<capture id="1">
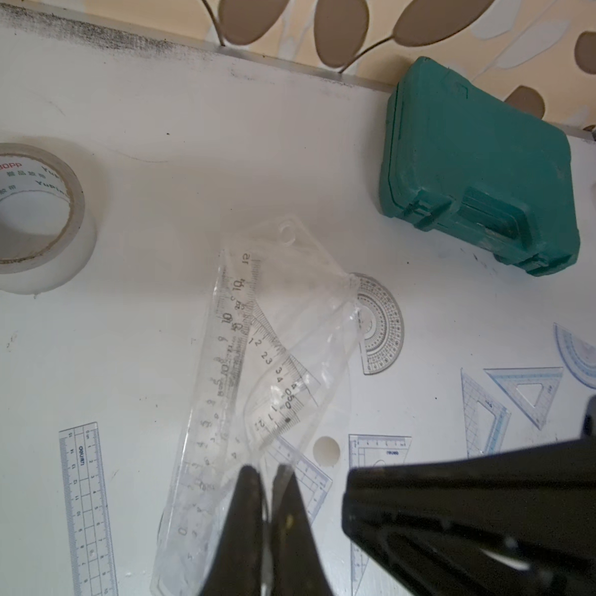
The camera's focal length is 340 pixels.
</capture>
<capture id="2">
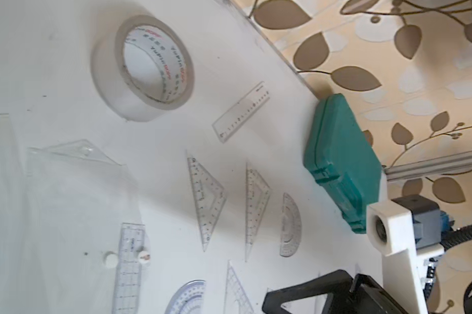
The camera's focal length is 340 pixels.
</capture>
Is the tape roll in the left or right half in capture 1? left
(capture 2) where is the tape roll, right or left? left
